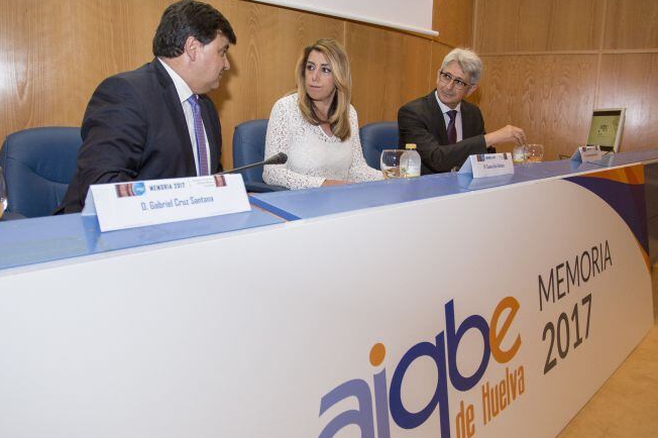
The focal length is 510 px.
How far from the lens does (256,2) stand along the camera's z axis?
115 inches

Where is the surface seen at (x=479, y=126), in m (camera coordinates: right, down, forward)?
(0.88, -0.54, 2.97)

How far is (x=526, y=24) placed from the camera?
4.95 metres

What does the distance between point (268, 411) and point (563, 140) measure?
492 cm

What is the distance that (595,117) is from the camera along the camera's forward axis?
2.93 meters

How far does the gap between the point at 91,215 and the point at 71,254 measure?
21cm

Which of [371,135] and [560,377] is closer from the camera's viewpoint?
[560,377]

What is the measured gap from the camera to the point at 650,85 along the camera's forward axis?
4493mm

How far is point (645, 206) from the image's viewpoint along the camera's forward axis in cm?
244

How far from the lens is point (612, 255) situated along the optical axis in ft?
6.27

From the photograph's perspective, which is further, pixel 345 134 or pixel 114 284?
pixel 345 134

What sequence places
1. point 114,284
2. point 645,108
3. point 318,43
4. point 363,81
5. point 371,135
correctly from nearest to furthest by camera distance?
point 114,284, point 318,43, point 371,135, point 363,81, point 645,108

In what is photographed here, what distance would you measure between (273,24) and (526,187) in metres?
2.15

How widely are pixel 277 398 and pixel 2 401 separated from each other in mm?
364

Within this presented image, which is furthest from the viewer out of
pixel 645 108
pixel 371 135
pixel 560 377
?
pixel 645 108

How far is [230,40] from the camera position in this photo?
168cm

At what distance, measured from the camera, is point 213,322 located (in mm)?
693

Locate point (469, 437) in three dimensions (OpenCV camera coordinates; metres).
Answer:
(0.33, 0.51, 1.18)

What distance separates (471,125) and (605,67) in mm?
2595

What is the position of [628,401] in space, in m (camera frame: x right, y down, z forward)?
(1.11, 0.67, 1.85)

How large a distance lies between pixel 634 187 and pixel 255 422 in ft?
6.99

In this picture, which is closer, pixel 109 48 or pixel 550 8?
pixel 109 48

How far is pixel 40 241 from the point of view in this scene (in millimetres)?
676
